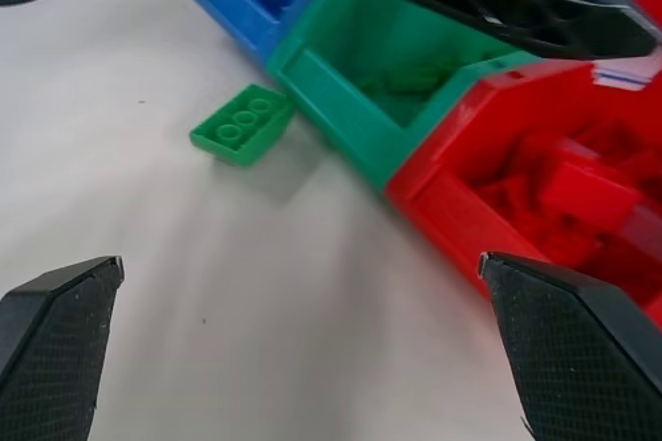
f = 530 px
Query: What is the depth value of the green block near (243, 130), in m?
Result: 0.285
Query: What's the grasp width for the green block near (243, 130), in m?
Result: 0.035
